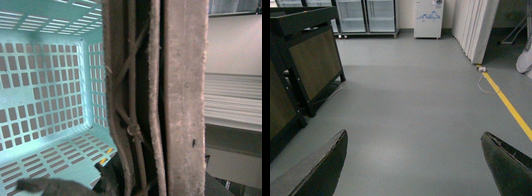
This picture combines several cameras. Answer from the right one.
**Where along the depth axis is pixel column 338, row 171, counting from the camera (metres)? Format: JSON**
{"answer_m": 0.087}

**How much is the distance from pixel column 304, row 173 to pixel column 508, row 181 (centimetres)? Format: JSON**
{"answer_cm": 9.2}

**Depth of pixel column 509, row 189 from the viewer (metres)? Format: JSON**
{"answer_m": 0.078}

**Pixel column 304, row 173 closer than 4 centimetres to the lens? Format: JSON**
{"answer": false}

